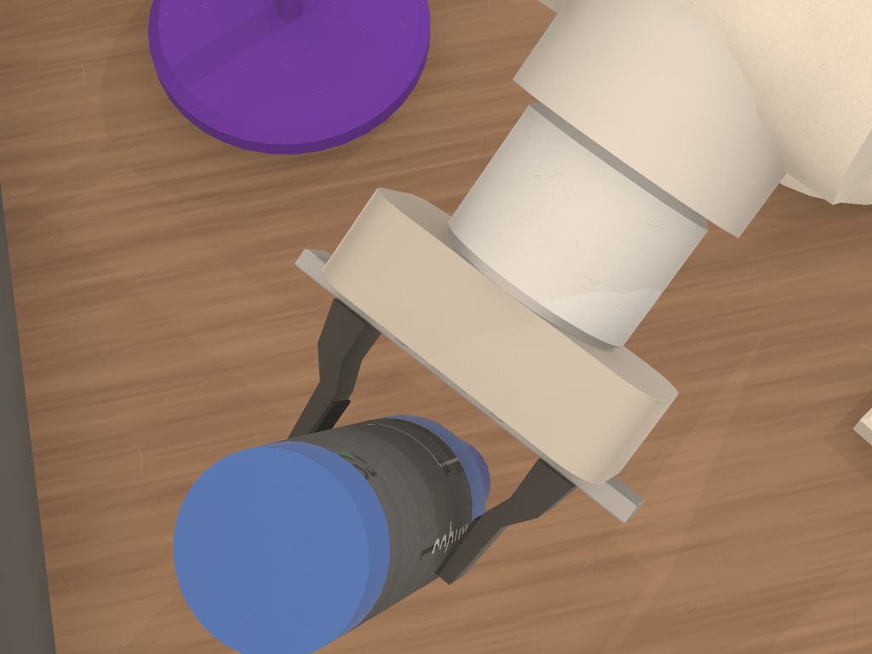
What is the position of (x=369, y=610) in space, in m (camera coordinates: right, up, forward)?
(-0.016, -0.070, 0.360)

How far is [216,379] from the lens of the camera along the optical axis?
1.827ft

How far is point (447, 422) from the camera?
1.805 ft

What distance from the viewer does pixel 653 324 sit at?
0.57 meters

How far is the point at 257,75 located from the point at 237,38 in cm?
2.0

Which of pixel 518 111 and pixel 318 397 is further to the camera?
pixel 518 111

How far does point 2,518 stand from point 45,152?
18.0cm

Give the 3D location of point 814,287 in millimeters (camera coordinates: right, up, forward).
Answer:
(148, 16, 573)

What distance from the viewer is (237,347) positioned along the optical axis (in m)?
0.56

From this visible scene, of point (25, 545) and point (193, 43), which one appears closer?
point (25, 545)

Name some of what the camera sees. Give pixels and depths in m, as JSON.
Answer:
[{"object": "bottle", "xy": [324, 530], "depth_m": 0.349}]

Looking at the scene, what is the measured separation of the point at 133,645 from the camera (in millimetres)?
517

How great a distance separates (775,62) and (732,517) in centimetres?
23.1

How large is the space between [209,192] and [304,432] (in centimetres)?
19.5

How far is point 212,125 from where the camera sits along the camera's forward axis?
586 millimetres

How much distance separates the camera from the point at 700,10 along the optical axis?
0.35 metres

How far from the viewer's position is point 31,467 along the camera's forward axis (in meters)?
0.54

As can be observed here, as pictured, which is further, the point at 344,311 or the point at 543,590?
the point at 543,590
